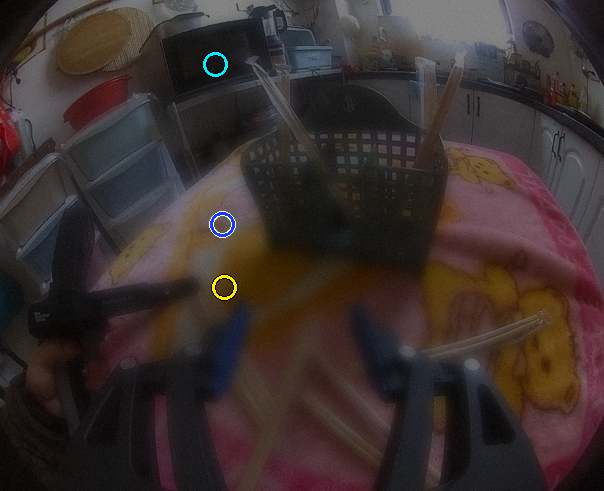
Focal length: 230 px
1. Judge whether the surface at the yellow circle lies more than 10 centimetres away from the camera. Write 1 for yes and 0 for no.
1
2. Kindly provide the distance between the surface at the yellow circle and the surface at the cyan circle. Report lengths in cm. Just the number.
81.5
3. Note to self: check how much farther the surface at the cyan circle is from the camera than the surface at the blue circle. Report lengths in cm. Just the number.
25.9
